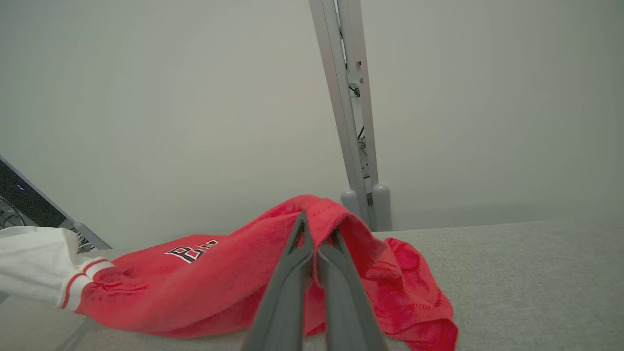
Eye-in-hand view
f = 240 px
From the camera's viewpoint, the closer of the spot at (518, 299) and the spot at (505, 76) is the spot at (518, 299).
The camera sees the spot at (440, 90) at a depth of 34.4 cm.
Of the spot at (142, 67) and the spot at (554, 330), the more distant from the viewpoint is the spot at (142, 67).
